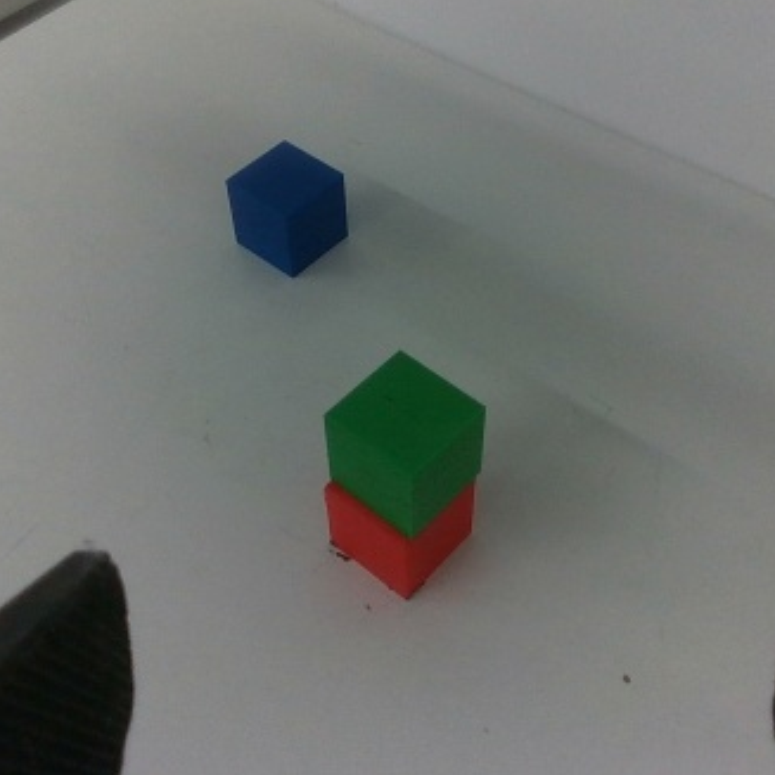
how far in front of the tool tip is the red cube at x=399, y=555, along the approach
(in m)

0.325 metres

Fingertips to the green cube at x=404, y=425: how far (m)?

0.332 metres

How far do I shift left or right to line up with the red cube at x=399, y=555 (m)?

left by 0.007 metres

